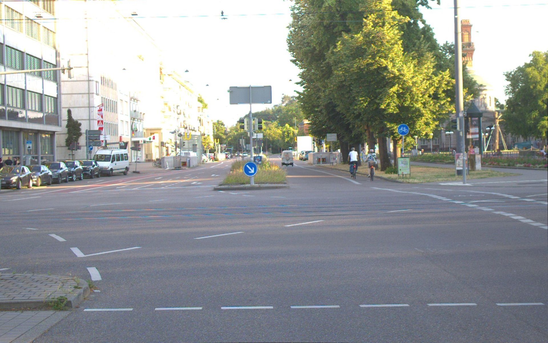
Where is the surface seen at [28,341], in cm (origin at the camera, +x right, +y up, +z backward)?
(-203, -144, -816)

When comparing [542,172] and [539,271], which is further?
[542,172]

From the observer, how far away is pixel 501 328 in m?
8.87

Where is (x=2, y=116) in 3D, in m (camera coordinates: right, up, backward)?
(-20.82, 3.95, -75.60)

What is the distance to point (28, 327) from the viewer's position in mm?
8850

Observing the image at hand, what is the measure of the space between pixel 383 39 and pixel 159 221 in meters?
38.5

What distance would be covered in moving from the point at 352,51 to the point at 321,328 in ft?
170

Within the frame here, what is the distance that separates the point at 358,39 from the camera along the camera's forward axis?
61352 millimetres

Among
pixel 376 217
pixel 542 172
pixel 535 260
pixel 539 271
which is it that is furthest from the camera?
pixel 542 172

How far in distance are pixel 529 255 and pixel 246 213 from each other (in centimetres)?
1060

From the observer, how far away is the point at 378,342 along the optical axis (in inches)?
323

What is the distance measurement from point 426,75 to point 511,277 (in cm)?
4654

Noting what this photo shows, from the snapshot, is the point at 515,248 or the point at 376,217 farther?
the point at 376,217

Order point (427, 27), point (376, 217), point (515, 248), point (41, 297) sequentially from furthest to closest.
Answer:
point (427, 27) → point (376, 217) → point (515, 248) → point (41, 297)

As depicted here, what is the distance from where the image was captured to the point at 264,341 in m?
8.31

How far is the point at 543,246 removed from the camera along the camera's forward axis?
51.8 feet

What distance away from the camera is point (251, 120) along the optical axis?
46.1 m

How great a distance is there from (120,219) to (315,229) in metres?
5.82

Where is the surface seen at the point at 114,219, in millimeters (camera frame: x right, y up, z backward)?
(-3718, -1202, -23061)

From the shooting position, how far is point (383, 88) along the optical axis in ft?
200

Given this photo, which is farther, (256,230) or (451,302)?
(256,230)

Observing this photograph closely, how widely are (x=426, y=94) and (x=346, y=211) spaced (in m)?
35.6

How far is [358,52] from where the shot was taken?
197ft
